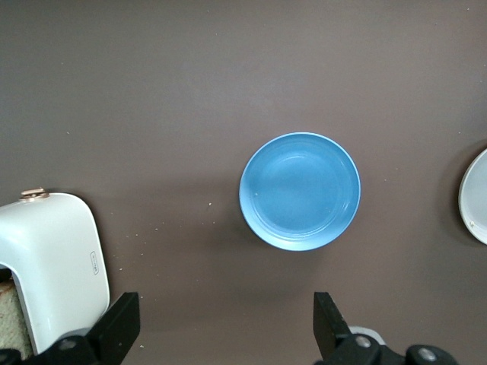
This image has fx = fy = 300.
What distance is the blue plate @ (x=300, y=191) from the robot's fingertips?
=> approx. 13.9 inches
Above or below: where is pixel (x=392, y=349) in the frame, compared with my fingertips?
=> below
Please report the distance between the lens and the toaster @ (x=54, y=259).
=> approx. 14.9 inches
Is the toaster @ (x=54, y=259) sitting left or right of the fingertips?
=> left
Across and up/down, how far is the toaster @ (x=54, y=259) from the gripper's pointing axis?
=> left: 9.4 inches / down: 2.1 inches
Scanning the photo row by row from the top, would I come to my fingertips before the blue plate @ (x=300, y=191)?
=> no
